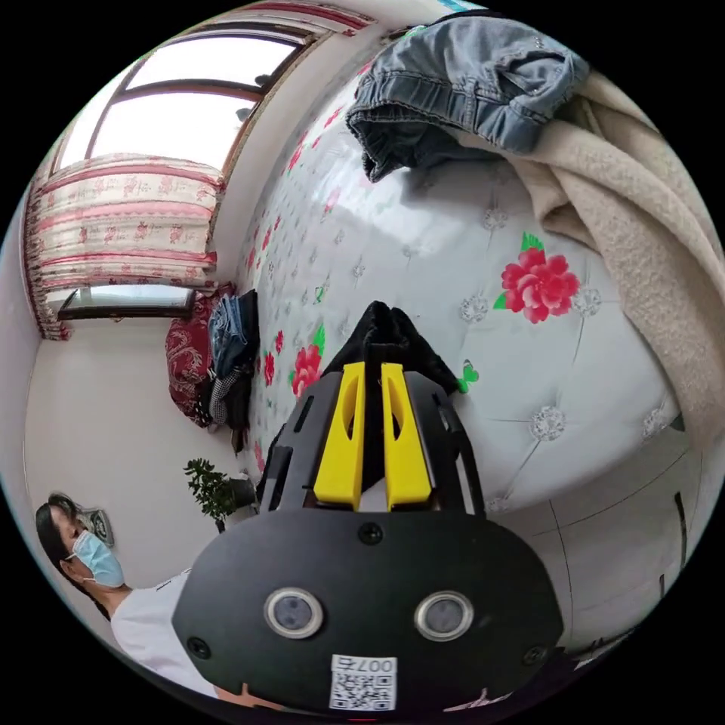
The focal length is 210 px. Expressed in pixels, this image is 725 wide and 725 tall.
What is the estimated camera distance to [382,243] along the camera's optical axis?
17.61 inches

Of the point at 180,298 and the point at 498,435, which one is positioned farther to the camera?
the point at 180,298

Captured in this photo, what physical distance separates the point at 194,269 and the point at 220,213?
734 mm

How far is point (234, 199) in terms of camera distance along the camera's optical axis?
1550 millimetres

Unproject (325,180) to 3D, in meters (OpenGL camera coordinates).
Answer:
(-0.181, 0.839, -0.708)

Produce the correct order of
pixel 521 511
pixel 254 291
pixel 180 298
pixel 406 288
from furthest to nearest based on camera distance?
pixel 180 298 → pixel 254 291 → pixel 406 288 → pixel 521 511

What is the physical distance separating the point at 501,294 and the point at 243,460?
8.377ft

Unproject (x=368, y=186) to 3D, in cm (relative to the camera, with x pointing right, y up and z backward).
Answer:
(0.6, 54.6, -48.9)

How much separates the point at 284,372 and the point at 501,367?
0.846 m

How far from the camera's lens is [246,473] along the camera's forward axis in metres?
1.950

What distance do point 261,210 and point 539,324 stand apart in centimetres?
255.5

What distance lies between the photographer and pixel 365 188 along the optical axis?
1.645 feet

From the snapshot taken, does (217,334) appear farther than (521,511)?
Yes

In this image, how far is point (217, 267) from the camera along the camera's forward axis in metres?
2.101

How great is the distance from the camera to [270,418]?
1.087m

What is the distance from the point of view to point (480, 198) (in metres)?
0.267

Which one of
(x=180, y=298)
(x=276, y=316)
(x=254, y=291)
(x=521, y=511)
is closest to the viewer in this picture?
(x=521, y=511)

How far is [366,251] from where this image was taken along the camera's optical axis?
0.490m

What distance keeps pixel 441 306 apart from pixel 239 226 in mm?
2693

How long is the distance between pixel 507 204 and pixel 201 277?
2973mm

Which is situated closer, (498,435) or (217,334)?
(498,435)

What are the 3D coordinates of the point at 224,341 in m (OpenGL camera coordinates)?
(-0.893, 0.183, -1.163)

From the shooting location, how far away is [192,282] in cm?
192.5
